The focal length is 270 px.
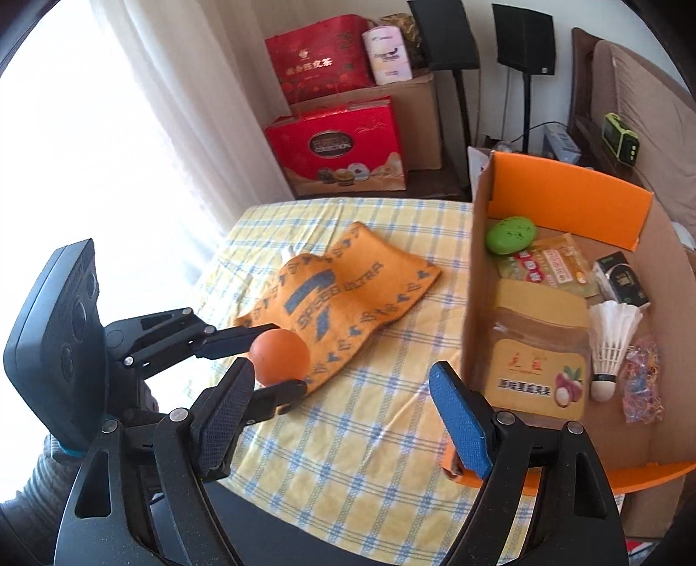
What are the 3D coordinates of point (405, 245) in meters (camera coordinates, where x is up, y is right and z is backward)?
(0.051, 0.074, -0.301)

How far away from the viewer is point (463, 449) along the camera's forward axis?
0.07m

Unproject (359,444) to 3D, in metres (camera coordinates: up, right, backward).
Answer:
(-0.127, 0.015, -0.194)

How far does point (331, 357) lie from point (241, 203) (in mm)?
408

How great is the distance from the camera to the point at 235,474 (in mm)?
196

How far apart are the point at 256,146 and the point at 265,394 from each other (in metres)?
0.52

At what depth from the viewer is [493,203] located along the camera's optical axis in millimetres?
265

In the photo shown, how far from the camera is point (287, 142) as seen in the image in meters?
0.59

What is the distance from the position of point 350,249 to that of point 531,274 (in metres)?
0.20

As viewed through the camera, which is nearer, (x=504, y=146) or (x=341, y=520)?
(x=341, y=520)

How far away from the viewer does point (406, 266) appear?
26.9 cm

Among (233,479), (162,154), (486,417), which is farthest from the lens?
(162,154)

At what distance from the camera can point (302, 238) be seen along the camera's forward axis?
14.13 inches

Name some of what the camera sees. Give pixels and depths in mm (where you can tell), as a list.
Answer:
- snack jar [537, 356]: 134 mm
- green oval case [511, 235]: 232 mm
- shuttlecock [611, 343]

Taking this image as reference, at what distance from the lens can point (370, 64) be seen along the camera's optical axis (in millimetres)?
479

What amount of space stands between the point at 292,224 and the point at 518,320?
1.063ft

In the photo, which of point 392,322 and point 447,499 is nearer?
point 447,499

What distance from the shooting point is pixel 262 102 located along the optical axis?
55.1 centimetres
